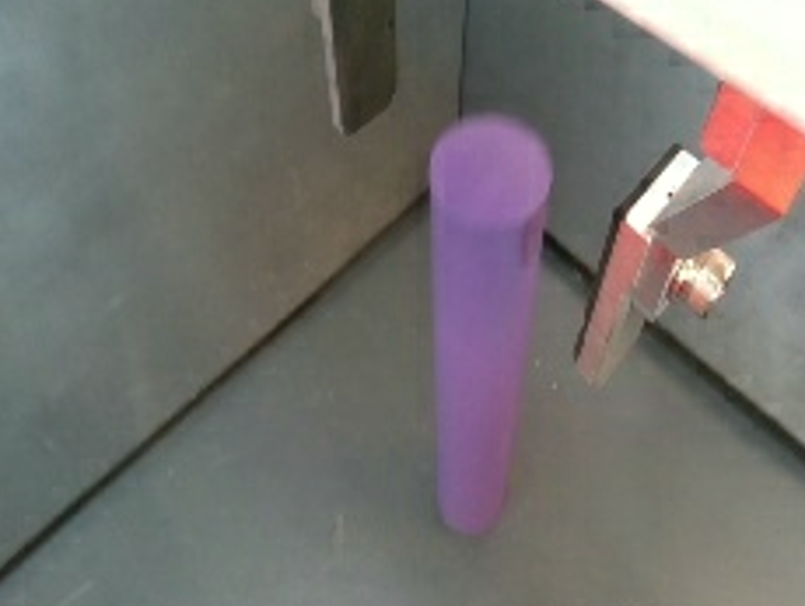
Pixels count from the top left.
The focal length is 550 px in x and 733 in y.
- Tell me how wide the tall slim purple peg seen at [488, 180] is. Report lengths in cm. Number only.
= 2.8
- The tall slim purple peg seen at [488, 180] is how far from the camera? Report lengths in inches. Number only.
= 5.6
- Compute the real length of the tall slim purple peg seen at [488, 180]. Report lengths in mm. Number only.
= 146
